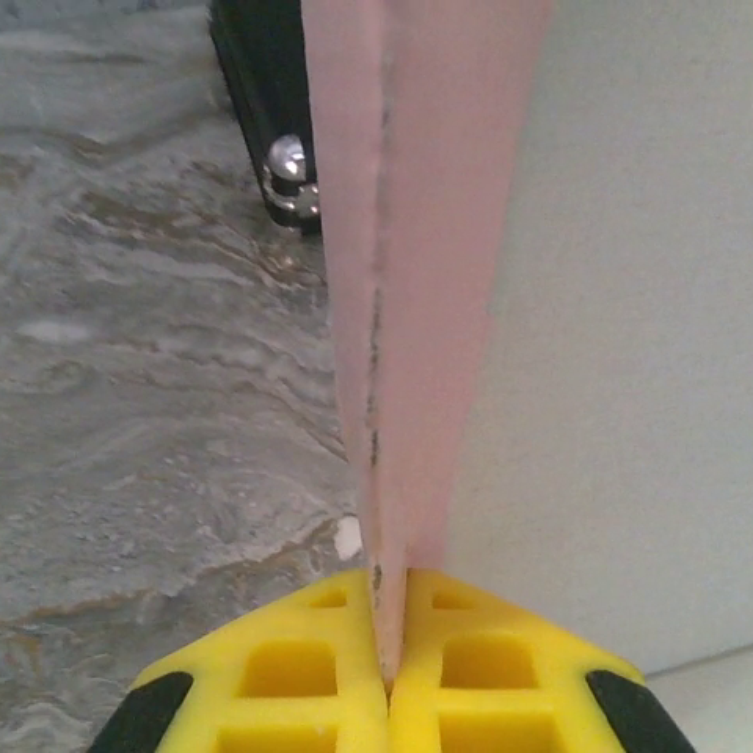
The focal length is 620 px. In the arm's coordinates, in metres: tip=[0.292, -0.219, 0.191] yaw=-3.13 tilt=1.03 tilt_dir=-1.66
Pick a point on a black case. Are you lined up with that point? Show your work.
Black case: at (254, 32)
Spot straight below the gripper: (311, 710)
Offset right in the picture ≈ -0.059 m
Offset up in the picture ≈ 0.330 m
Picture right, in the arm's axes = (cos(yaw), sin(yaw)) = (cos(-3.13), sin(-3.13)) = (-1.000, -0.012)
Picture up, in the arm's axes = (-sin(yaw), cos(yaw)) = (0.012, -1.000)
Move = offset right × picture right + offset up × picture up = -0.059 × (-1.000, -0.012) + 0.330 × (0.012, -1.000) = (0.063, -0.329) m
Goal = tip + move = (0.292, -0.219) + (0.063, -0.329) = (0.355, -0.548) m
Distance to move = √(0.063² + (-0.329)²) = 0.335 m
Lined up (within 0.02 m)? 0.335 ≥ 0.02, so no
